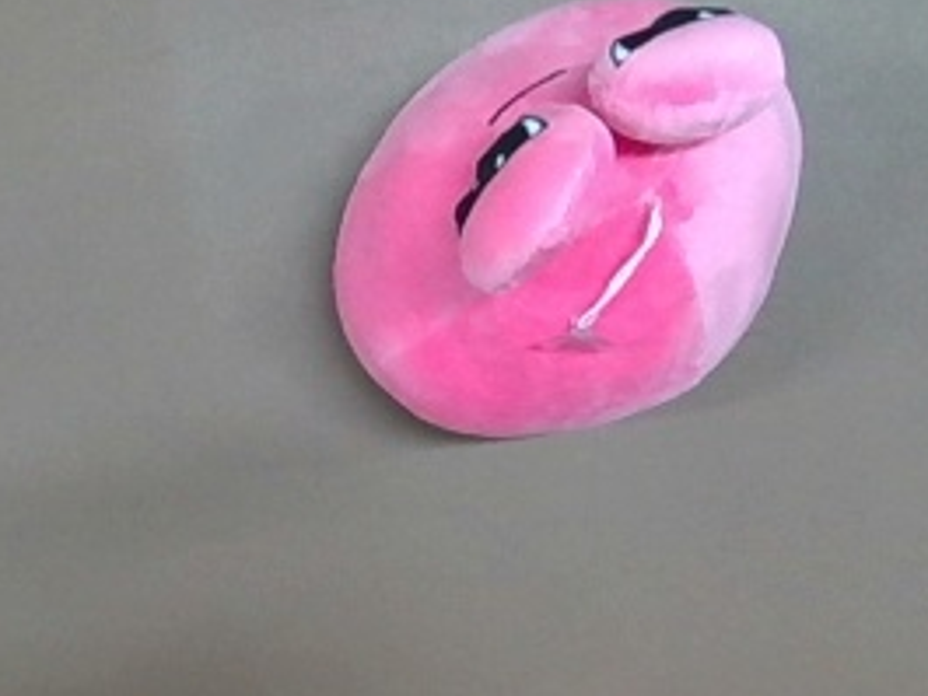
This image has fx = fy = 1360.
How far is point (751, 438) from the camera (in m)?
0.616
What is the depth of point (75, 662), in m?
0.625
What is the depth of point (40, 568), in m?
0.616
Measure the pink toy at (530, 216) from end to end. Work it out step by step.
Real size ~ 16.7 cm
Opposite edges: (344, 216), (789, 216)
Size in pixels = 789 - 344 = 445 px
